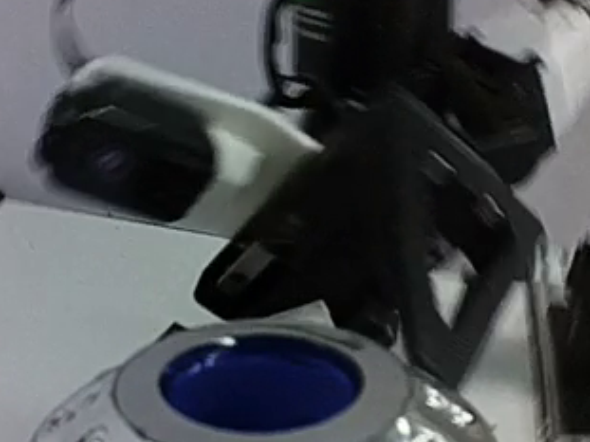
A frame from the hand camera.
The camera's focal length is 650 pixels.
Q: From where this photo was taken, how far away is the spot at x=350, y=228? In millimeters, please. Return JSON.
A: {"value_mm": 205}
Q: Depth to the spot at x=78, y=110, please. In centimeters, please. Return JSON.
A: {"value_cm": 18.0}
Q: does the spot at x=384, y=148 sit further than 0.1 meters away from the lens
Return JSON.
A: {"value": true}
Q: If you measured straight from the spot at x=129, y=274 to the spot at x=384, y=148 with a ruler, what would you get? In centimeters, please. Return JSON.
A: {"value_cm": 59.8}
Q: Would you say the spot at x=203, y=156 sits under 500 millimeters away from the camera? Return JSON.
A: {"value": true}
